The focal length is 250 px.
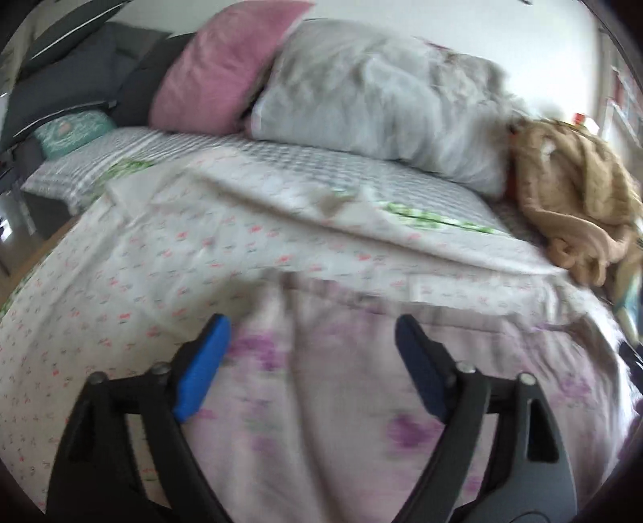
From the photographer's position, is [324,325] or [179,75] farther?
[179,75]

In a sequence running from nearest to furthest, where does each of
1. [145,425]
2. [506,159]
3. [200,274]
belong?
[145,425] < [200,274] < [506,159]

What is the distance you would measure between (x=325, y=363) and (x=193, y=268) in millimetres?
196

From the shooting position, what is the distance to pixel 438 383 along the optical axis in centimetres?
6.4

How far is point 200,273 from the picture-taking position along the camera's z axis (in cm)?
27.4

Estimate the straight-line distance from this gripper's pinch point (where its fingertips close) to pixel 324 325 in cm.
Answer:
8.0

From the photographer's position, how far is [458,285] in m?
0.284

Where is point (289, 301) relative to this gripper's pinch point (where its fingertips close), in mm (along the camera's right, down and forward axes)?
(-22, 5, 91)

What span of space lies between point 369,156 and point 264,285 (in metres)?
0.535

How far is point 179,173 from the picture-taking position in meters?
0.351

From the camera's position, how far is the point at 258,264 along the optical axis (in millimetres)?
293

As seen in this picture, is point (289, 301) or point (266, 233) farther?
point (266, 233)

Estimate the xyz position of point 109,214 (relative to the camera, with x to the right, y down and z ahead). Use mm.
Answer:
(-345, -72, 306)

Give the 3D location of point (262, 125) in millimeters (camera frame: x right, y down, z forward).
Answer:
(-132, -337, 561)

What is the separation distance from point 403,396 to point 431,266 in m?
0.183

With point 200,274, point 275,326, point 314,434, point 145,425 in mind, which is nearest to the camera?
point 145,425

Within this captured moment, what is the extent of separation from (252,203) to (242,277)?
13.4cm

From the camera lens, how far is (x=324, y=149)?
630 millimetres

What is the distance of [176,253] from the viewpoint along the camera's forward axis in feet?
0.927

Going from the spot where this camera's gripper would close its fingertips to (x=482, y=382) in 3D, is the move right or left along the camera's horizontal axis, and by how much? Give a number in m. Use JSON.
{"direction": "right", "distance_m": 0.051}

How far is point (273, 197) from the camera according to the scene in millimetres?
350

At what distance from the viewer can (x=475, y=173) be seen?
1.872 ft

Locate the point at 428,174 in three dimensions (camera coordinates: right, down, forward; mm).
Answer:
(334, -240, 637)

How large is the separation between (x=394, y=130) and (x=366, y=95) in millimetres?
121

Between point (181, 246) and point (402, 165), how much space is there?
0.605 metres

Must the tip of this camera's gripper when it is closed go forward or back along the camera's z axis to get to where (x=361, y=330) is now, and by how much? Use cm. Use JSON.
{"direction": "forward", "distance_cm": 7.1}
